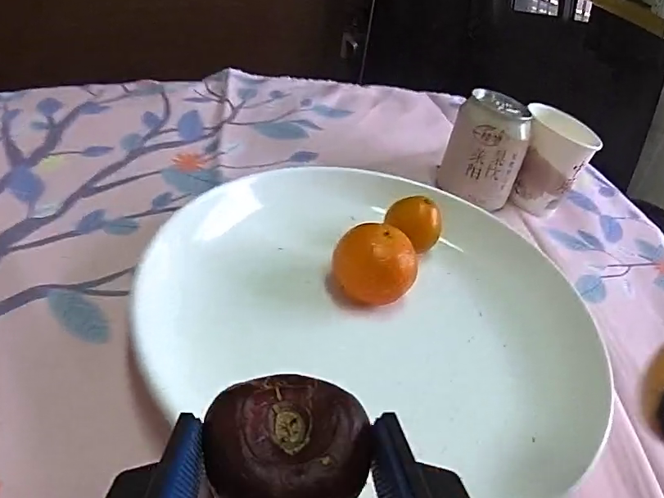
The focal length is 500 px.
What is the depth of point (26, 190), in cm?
32.6
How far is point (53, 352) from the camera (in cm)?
23.5
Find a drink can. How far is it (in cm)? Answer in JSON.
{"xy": [490, 132], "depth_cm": 35.5}
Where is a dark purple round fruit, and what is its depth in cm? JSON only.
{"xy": [286, 442], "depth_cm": 11.3}
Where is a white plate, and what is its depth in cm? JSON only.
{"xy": [490, 364], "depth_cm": 26.8}
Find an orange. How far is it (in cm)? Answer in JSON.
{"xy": [372, 269], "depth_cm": 26.4}
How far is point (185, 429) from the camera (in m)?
0.115
